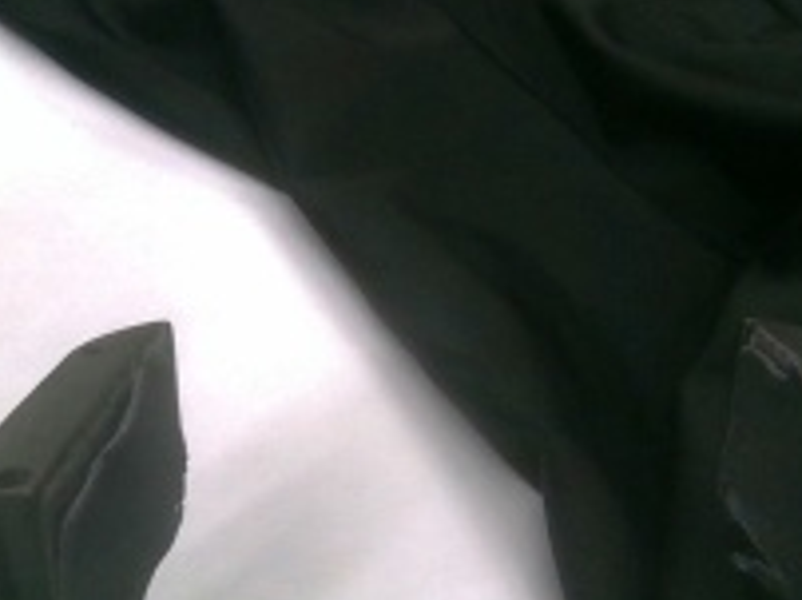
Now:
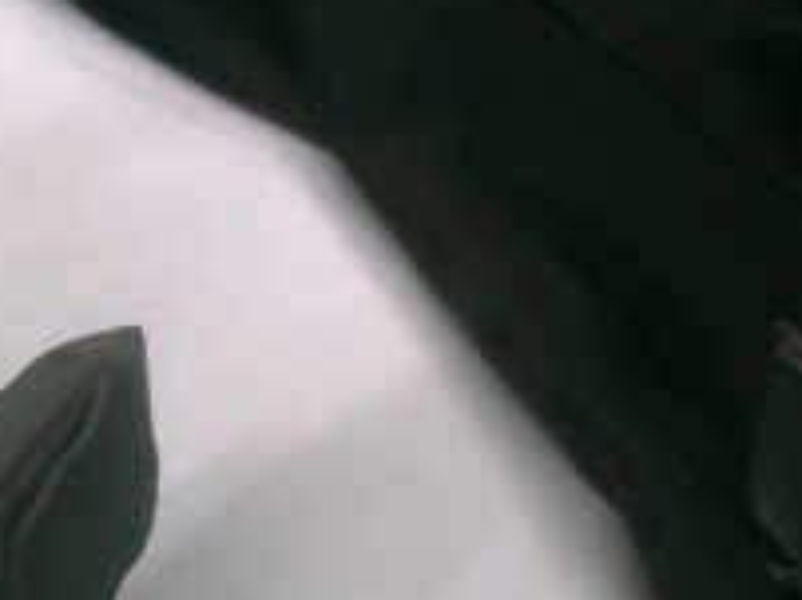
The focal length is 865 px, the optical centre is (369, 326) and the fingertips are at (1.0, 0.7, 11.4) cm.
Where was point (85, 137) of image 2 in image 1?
[58, 178]
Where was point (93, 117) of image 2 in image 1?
[66, 160]
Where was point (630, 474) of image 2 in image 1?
[555, 474]
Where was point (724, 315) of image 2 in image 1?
[638, 341]
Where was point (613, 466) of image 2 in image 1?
[543, 466]
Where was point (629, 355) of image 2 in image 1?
[552, 375]
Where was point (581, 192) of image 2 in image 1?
[511, 229]
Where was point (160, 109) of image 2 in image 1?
[129, 153]
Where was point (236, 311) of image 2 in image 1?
[194, 336]
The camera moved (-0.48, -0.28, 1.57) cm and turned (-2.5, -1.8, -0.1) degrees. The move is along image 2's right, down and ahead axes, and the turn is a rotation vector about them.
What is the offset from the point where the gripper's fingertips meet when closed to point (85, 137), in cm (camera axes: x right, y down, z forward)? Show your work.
Same point in image 1: (58, 178)
Lens distortion: small
With the camera's turn undone = (58, 178) rotated by (2.5, 1.8, 0.1) degrees = (86, 140)
Parallax in y = 140 − 137 = 3 px, too small to triangulate
Depth ≈ 15.3 cm
Right of the camera = (x − centre x) × depth ÷ focal length = (85 − 369) × 15.3 ÷ 865 = -5.0 cm
Down from the camera = (y − centre y) × depth ÷ focal length = (137 − 326) × 15.3 ÷ 865 = -3.3 cm
From the fingertips = (right, down, depth) − fingertips = (-5.0, -3.3, 15.3) − (1.0, 0.7, 11.4) = (-6.0, -4.0, 3.9) cm
Between the fingers? no
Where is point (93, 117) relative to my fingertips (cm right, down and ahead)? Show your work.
Same point in image 1: (66, 160)
Lens distortion: small
With the camera's turn undone = (66, 160) rotated by (2.5, 1.8, 0.1) degrees = (94, 122)
Parallax in y = 122 − 117 = 5 px, too small to triangulate
Depth ≈ 15.5 cm
Right of the camera = (x − centre x) × depth ÷ focal length = (93 − 369) × 15.5 ÷ 865 = -4.9 cm
Down from the camera = (y − centre y) × depth ÷ focal length = (117 − 326) × 15.5 ÷ 865 = -3.7 cm
From the fingertips = (right, down, depth) − fingertips = (-4.9, -3.7, 15.5) − (1.0, 0.7, 11.4) = (-5.9, -4.4, 4.1) cm
Between the fingers? no
